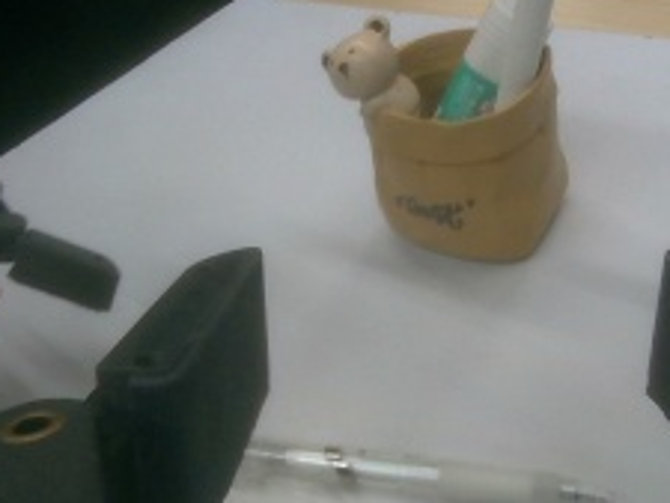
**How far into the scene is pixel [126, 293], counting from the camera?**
The depth is 0.349 m.

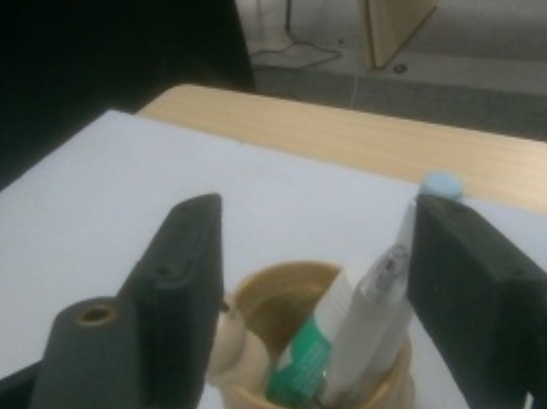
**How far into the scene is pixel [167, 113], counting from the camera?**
The depth is 0.543 m.

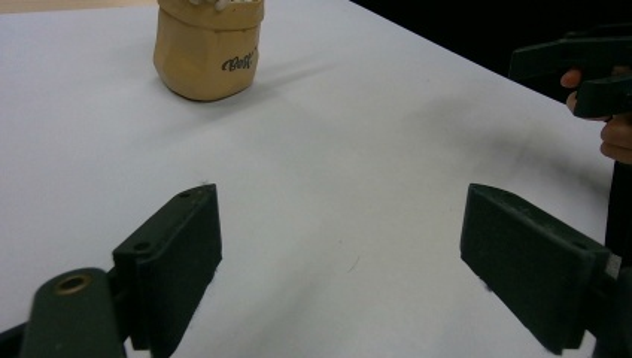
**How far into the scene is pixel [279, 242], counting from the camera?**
The depth is 0.185 m.

